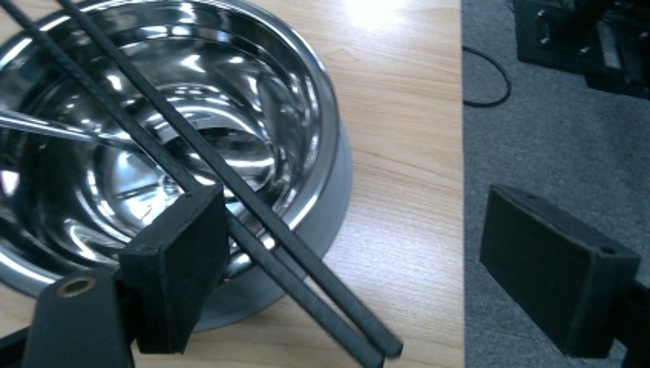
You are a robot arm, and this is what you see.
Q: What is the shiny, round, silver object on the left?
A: It is a polished metal bowl.
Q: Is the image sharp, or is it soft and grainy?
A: Somewhat soft and grainy
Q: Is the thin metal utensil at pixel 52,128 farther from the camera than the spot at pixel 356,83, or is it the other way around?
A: the spot at pixel 356,83
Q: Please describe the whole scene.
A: A shiny metal bowl sits on a light wood-grain table, with two long dark sticks lying across it and a thin silver handle resting inside. Two black gripper fingers reach in from the lower left and right. Grey carpet is visible to the right of the table, with a black cable and some dark equipment near the top.
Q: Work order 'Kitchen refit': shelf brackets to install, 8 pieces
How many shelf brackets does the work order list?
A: 8 pieces
